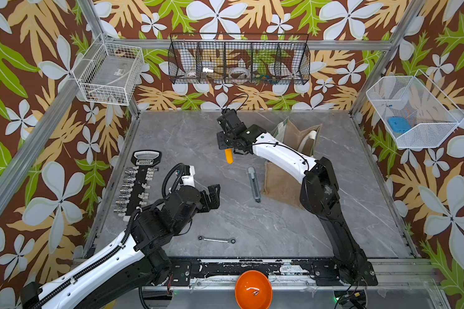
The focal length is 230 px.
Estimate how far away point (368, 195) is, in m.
0.940
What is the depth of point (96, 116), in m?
0.915
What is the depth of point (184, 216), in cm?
55.0
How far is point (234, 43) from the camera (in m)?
0.925
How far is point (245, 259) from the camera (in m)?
0.794
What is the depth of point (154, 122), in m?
1.185
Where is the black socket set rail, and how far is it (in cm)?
(133, 190), 93.3 cm
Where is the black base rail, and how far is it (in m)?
(202, 271), 0.762 m
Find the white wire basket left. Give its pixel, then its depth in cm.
(108, 73), 86.1 cm
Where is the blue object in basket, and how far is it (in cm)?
(398, 124), 82.4 cm
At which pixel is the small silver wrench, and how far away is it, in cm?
(231, 240), 82.1 cm
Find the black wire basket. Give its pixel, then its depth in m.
(256, 59), 0.982 m
